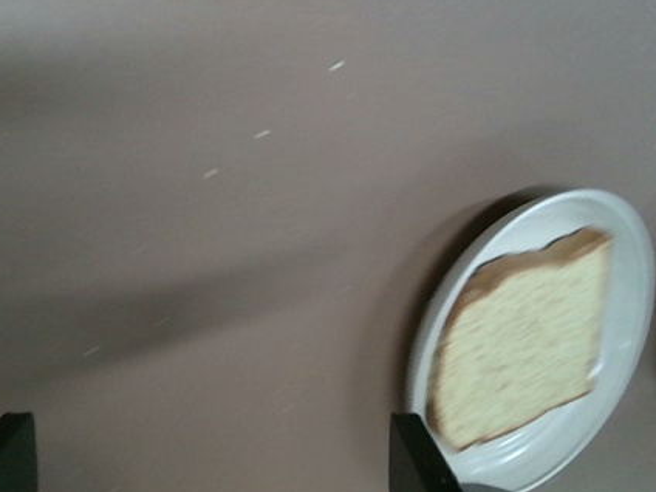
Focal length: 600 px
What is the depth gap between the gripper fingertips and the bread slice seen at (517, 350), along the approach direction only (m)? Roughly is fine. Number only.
0.20
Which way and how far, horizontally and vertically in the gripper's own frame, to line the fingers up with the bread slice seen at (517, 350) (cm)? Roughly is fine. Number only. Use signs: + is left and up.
-17, -5
